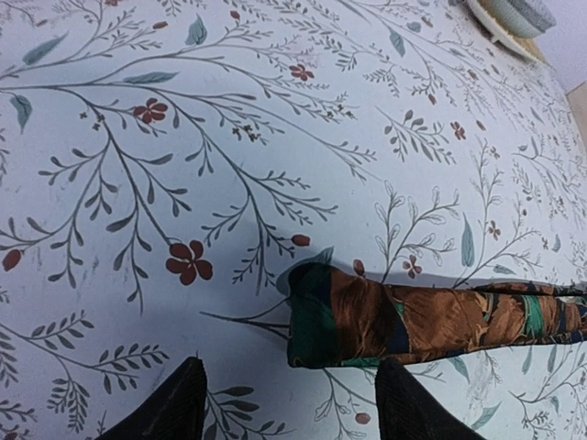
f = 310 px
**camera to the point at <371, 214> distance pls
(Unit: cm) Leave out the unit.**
15.6

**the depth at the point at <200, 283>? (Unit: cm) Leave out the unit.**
11.9

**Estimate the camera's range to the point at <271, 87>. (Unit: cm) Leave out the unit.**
16.3

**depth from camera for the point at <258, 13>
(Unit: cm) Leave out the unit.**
18.3

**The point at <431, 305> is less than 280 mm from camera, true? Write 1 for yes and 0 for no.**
1

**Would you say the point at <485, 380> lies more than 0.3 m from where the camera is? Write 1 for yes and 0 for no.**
0

